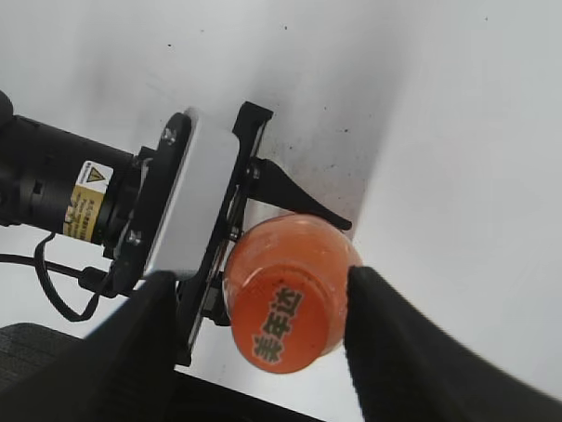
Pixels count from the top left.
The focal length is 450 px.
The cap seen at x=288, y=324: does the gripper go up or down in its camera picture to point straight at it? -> Down.
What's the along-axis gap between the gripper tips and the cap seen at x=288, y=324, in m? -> About 0.025 m.
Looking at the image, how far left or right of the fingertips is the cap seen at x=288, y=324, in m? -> Right by 0.009 m.
